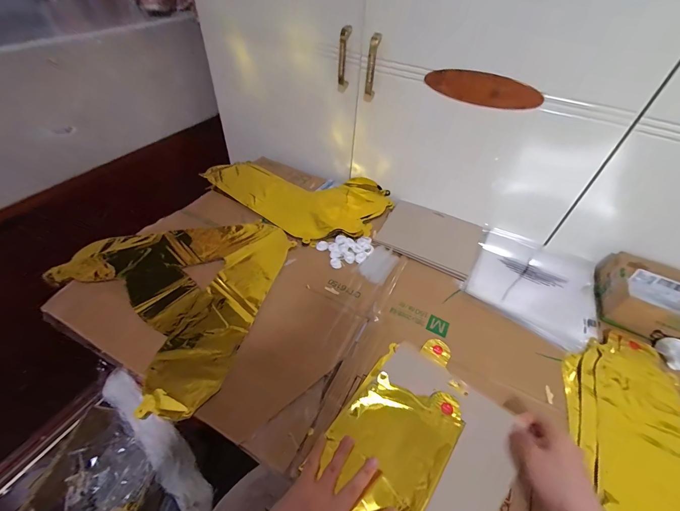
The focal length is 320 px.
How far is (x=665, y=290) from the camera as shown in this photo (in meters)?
0.582

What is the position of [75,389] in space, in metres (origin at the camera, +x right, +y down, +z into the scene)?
(-0.915, 0.462, 1.092)

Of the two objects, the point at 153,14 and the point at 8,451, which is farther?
the point at 8,451

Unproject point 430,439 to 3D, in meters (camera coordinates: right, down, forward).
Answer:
(0.113, 0.230, 0.395)

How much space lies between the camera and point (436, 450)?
38.8 cm

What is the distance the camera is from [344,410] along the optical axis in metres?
0.431

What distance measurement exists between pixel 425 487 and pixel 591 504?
0.523 ft

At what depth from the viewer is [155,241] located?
628 mm

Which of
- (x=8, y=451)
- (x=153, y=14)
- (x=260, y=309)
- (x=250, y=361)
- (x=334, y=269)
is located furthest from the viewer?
(x=8, y=451)

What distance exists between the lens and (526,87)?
0.518 meters

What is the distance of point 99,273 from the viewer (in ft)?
1.810

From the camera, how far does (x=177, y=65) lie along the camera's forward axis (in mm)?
1100

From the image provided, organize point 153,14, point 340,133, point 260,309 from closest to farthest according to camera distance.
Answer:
point 260,309 < point 340,133 < point 153,14

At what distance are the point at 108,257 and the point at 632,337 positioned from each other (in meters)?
0.934

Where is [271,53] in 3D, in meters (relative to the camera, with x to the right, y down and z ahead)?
(-0.179, -0.524, 0.821)

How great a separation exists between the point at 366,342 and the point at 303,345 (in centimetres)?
9.9

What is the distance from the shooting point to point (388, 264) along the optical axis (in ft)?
1.989

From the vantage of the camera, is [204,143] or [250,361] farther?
[204,143]

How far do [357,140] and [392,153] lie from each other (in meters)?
0.087

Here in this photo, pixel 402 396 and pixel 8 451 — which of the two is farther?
pixel 8 451

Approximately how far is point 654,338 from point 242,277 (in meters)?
0.704

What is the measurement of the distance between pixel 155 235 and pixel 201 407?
37.0 centimetres

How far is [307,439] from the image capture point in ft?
1.339
